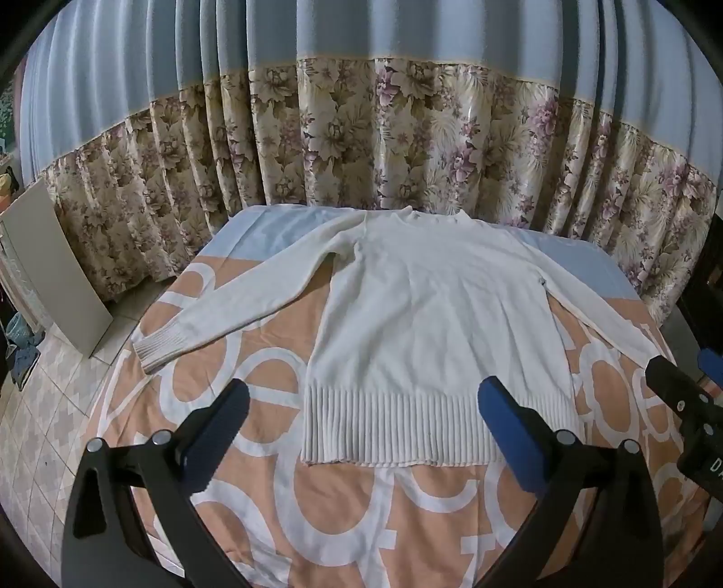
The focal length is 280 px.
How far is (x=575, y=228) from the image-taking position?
0.675 metres

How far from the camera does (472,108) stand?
1.757ft

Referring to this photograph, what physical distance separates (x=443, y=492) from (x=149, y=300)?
1.615 meters

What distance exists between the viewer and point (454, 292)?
1.383 ft

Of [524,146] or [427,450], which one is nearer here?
[427,450]

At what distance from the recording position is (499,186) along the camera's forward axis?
74.4 cm

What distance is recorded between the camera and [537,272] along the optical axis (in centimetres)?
44.3

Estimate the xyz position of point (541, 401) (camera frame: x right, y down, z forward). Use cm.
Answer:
(22.3, 13.0, 27.5)

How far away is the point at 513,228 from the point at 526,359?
39.7 centimetres

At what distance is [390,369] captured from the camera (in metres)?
0.328

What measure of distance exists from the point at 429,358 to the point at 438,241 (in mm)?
282

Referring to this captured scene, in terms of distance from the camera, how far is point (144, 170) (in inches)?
31.36

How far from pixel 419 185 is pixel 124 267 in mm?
1569

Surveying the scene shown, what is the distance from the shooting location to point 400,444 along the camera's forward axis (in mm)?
257

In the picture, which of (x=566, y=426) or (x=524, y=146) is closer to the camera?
(x=566, y=426)

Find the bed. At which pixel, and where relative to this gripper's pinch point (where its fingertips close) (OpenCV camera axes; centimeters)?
(343, 519), offset (-1.7, 17.3, 6.8)

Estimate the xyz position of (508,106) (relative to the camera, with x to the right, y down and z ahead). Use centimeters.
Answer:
(41.4, -53.7, 57.2)

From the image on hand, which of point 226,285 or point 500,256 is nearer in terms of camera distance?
point 226,285

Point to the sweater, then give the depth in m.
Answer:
(429, 326), 0.373 m
